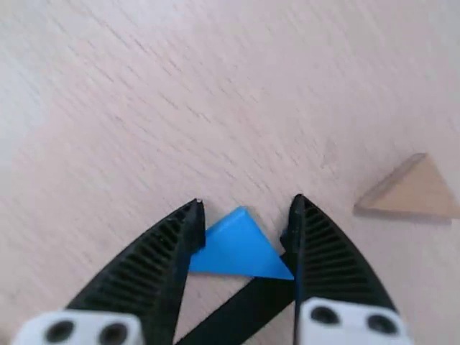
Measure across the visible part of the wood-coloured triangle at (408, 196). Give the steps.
Real size ≈ 2.7 cm
Edge pixels: (406, 220), (412, 155)
Size in the image = √((412 − 406)² + (220 − 155)²) = 65 px
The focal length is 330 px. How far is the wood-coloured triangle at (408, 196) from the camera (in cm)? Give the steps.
Distance from the camera = focal length × real size ÷ size in the image = 330 × 2.7 ÷ 65 = 13.7 cm
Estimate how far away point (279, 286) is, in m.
0.13
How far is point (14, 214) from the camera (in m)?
0.11
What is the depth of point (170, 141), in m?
0.12
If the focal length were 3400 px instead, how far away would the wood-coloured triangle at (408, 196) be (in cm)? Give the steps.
Distance from the camera = focal length × real size ÷ size in the image = 3400 × 2.7 ÷ 65 = 141.2 cm
